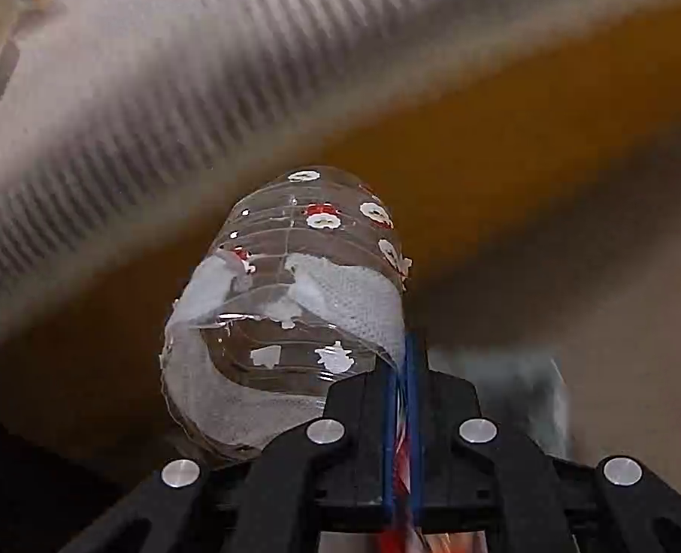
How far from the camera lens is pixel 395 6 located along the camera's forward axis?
25.7cm

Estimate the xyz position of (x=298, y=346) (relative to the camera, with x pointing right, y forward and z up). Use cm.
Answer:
(-1.1, 11.4, -1.7)

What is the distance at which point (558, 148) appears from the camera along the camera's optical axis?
0.441 meters

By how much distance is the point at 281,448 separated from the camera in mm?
81

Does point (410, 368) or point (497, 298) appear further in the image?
point (497, 298)

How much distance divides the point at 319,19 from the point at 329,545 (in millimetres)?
399

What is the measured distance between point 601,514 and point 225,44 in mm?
289

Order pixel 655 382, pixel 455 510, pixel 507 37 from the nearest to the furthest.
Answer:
pixel 455 510 < pixel 507 37 < pixel 655 382

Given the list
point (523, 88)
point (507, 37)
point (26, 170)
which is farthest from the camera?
point (523, 88)

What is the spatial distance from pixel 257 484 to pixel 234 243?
77mm

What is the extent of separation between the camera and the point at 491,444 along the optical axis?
7.8 cm

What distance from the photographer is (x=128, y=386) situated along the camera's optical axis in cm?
45.1

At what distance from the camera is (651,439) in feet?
1.391

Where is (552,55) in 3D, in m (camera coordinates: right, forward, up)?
(0.174, 0.323, 0.183)

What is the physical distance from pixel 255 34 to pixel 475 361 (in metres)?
0.301

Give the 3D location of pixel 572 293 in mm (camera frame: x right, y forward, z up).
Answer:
(297, 544, -27)

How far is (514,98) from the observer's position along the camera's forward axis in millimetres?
350

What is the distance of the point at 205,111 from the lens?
265 millimetres

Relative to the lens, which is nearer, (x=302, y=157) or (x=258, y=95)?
(x=258, y=95)

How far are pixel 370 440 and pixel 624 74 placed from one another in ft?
1.562

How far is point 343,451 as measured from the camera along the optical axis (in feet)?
0.272

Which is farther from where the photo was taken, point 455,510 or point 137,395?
point 137,395

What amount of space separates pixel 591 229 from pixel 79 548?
661mm
